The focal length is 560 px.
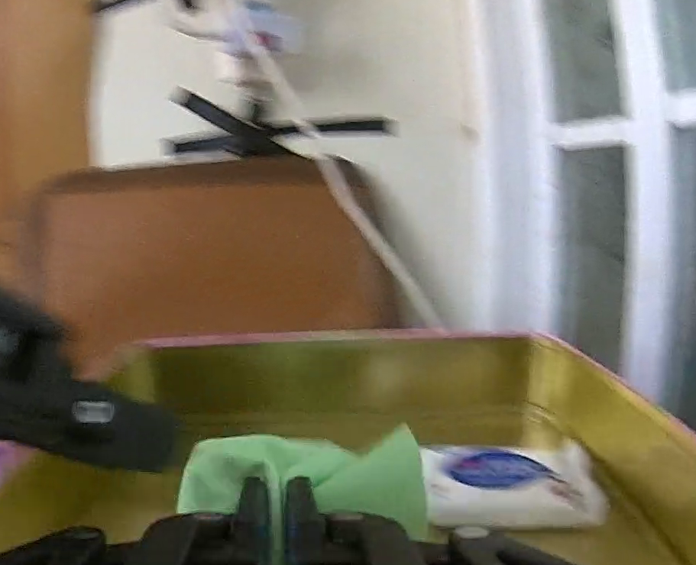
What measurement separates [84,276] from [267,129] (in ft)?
0.768

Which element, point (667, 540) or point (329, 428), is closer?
point (667, 540)

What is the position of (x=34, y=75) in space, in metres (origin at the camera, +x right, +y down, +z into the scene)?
(-0.311, -0.225, 0.493)

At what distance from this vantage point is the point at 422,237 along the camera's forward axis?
0.626 meters

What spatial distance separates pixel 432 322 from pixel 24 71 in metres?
0.513

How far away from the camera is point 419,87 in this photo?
1.999ft

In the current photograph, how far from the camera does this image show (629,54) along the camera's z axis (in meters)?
0.364

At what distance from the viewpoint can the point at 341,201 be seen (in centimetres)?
56.1

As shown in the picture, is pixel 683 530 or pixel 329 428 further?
pixel 329 428

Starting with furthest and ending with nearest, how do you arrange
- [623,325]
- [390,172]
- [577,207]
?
[390,172], [577,207], [623,325]

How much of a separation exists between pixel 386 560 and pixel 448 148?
23.24 inches

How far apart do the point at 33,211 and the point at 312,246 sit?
281mm

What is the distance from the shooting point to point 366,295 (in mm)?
559

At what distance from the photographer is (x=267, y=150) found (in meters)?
0.564

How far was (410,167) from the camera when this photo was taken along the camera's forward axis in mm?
615

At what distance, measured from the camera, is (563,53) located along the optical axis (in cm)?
52.8

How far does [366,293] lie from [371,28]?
0.296 meters

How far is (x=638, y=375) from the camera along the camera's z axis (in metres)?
0.391

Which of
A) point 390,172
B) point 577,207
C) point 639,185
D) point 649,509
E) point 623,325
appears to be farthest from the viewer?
point 390,172

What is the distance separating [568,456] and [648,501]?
0.258 feet

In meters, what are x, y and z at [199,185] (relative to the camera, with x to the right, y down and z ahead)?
(-0.141, -0.096, 0.529)

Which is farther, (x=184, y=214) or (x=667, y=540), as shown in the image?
(x=184, y=214)

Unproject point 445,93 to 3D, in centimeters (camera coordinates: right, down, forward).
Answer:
(11.4, -21.6, 61.7)
